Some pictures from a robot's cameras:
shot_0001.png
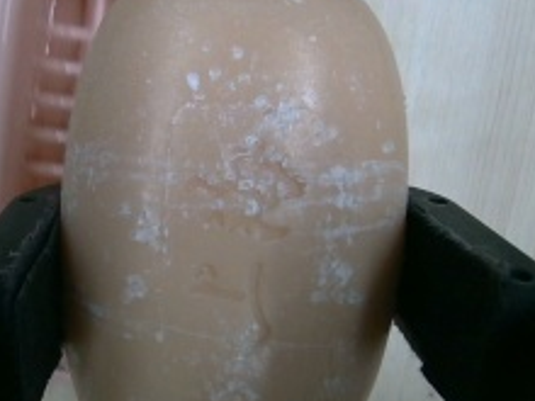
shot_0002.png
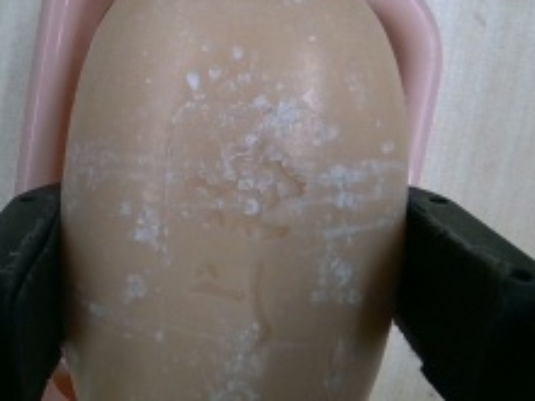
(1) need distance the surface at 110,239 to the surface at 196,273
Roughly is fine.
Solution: distance from the surface at 110,239 to the surface at 196,273 is roughly 13 mm
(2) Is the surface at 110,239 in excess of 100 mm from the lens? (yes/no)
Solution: no
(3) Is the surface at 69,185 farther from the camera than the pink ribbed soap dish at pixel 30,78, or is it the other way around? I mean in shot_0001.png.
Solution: As for the surface at 69,185 and the pink ribbed soap dish at pixel 30,78, the farther away is the pink ribbed soap dish at pixel 30,78.
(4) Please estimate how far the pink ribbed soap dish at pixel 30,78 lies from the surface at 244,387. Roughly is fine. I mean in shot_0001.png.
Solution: Straight-line distance, the pink ribbed soap dish at pixel 30,78 to the surface at 244,387: 108 mm.
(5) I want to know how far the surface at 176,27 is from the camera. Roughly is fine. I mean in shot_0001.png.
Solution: The range from the camera to the surface at 176,27 is 72 mm.
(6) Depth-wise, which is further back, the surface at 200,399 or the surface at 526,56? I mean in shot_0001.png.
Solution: Looking at the surface at 200,399 and the surface at 526,56, the one further back is the surface at 526,56.
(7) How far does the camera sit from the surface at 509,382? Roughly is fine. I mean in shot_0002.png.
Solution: The surface at 509,382 appears at a camera distance of 77 mm.
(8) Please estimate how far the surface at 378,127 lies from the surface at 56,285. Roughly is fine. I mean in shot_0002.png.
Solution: Measured point to point, the surface at 378,127 and the surface at 56,285 are 54 mm apart.
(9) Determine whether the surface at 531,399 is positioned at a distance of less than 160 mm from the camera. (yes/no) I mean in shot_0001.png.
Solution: yes
